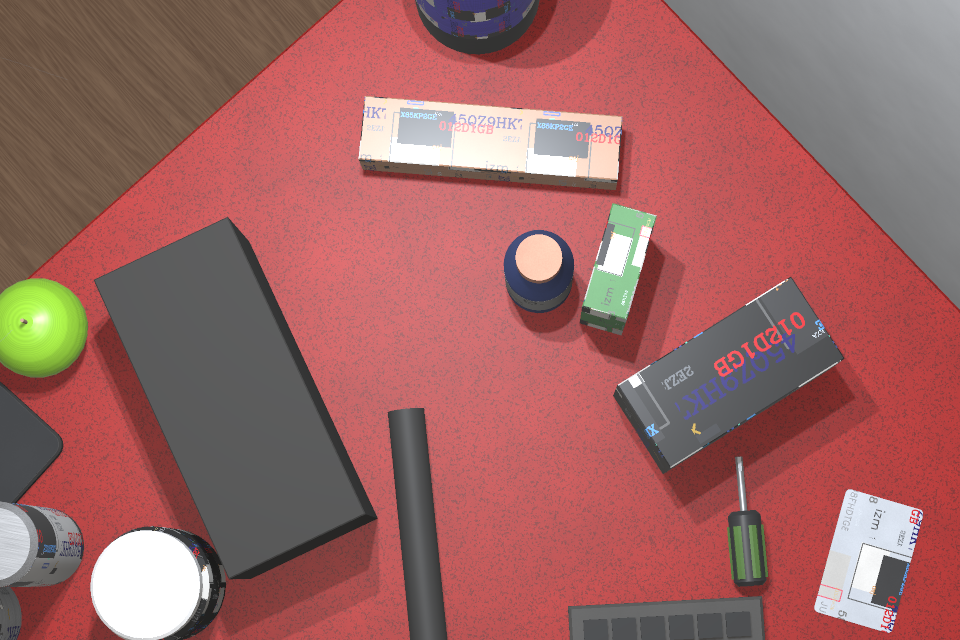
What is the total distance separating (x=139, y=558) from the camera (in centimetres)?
126.8

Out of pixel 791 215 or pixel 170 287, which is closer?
pixel 170 287

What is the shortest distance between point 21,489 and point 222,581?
0.154 metres

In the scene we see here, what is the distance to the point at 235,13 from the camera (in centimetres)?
236.6

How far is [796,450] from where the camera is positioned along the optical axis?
1.358 metres

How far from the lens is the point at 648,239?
129.1cm

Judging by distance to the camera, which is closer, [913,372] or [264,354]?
[264,354]

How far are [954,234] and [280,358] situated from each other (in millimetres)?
560

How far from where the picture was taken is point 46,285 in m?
1.338

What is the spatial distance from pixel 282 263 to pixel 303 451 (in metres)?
0.171

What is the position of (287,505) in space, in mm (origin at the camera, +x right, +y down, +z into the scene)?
(-122, 118, 1265)

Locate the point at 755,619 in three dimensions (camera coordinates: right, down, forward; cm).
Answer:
(18.4, 20.0, 133.1)

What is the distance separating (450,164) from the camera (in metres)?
1.353

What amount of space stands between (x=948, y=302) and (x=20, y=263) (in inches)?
50.99

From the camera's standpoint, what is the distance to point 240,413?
1.273 meters

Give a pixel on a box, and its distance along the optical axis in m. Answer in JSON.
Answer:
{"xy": [727, 375], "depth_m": 1.288}

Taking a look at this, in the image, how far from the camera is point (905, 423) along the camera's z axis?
1358 millimetres
